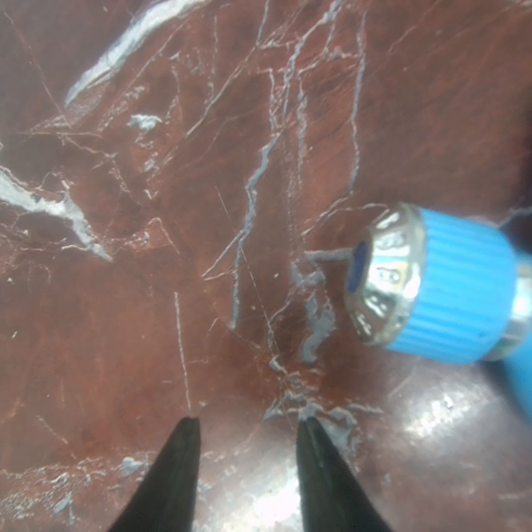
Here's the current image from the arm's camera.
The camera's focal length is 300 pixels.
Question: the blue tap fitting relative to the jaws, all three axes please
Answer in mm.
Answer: I'd say 46 millimeters to the right, 50 millimeters up and 4 millimeters back.

